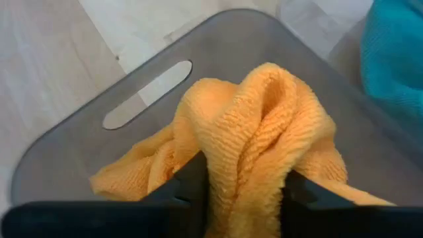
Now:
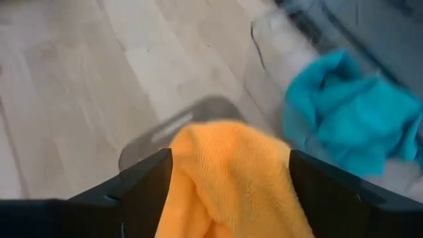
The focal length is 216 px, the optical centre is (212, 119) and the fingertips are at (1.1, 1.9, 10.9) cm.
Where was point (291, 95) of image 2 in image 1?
[379, 11]
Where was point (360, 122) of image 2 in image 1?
out of view
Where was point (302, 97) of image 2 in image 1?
[403, 12]
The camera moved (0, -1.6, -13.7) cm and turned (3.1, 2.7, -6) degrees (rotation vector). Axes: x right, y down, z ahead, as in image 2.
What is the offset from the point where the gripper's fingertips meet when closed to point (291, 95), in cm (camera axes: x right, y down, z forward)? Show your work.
Same point in image 1: (379, 11)
Lens distortion: small
Corrected for the turn = (379, 11) rotated by (-3.1, -2.7, 6) degrees = (369, 45)
Parallax in x = 369 − 291 = 78 px
Pixels from centre = 369 − 212 = 157 px
Depth = (focal length × move right − pixels from centre × move ahead) / parallax = (216 × 0 − 157 × (-13.7)) / 78 = (0 − (-2150.9)) / 78 = 2150.9 / 78 = 27.6 cm
Right of the camera = (x − centre x) × depth / focal length = (291 − 212) × 27.6 / 216 = 10.1 cm
Down from the camera = (y − centre y) × depth / focal length = (95 − 119) × 27.6 / 216 = -3.1 cm
Offset = (right, down, depth) − fingertips = (10.1, -3.1, 27.6) − (1.1, 1.9, 10.9) = (9.0, -5.0, 16.7) cm
Is that point where the fingertips would close? no
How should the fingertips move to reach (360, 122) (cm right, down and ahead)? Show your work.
Same point in image 1: out of view, so can't triangulate
Depth ≈ 24.9 cm
Right of the camera ≈ 17.3 cm
Down from the camera ≈ 0.3 cm
Offset = (right, down, depth) − fingertips = (17.3, 0.3, 24.9) − (1.1, 1.9, 10.9) = (16.2, -1.6, 14.0) cm
Is that point where the fingertips would close? no
